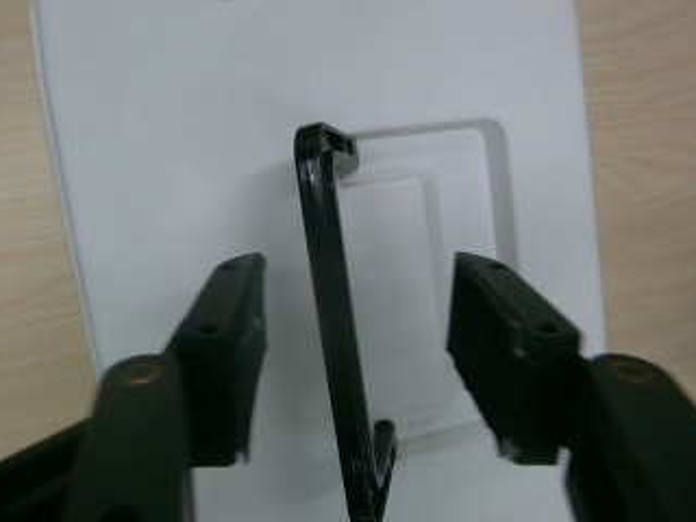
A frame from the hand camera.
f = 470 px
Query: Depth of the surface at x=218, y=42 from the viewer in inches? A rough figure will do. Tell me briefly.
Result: Roughly 6 inches from the viewpoint.
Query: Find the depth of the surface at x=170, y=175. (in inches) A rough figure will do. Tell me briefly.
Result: Looks like 6 inches.
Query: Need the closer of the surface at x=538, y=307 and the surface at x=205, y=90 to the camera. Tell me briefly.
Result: The surface at x=538, y=307, it seems.
